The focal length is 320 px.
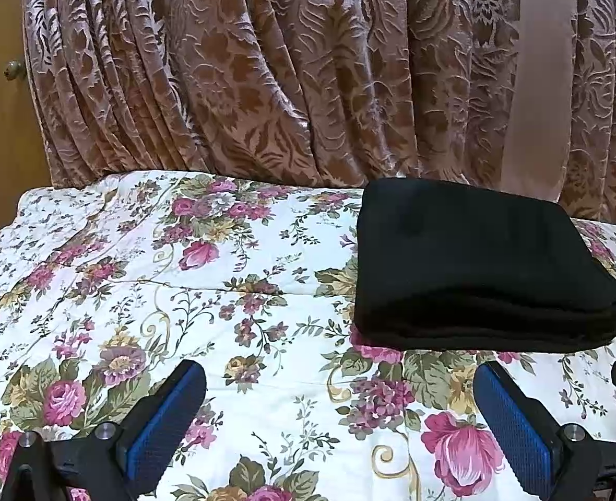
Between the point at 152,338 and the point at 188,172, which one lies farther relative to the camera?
the point at 188,172

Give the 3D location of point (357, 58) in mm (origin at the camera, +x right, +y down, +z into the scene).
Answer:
(67, -285, 410)

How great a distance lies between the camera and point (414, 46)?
0.41m

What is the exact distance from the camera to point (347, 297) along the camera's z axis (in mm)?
316

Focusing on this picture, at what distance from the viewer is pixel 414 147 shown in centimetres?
50.0

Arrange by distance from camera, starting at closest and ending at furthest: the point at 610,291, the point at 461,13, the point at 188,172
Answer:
the point at 610,291 → the point at 461,13 → the point at 188,172

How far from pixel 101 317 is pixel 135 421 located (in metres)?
0.32

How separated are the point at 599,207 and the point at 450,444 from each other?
2.020ft

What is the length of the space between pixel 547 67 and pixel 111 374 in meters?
0.67

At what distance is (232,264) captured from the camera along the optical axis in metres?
0.37

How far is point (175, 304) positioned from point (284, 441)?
19.7 cm

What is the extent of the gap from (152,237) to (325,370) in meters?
0.34

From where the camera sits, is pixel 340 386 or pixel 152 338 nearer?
pixel 340 386

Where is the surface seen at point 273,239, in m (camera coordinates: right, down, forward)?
(-0.044, -0.014, 0.415)

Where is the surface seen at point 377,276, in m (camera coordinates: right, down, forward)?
(0.056, 0.021, 0.254)

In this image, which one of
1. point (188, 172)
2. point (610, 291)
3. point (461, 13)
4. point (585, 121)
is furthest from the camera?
point (188, 172)

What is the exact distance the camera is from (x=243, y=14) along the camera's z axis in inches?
14.57

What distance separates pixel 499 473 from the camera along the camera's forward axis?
0.15m

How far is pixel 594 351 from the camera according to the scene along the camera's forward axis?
224mm

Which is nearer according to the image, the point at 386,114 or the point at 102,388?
the point at 102,388

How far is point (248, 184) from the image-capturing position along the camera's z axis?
1.942 ft

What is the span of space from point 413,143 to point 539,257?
0.30 m

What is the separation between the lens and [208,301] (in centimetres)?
32.4
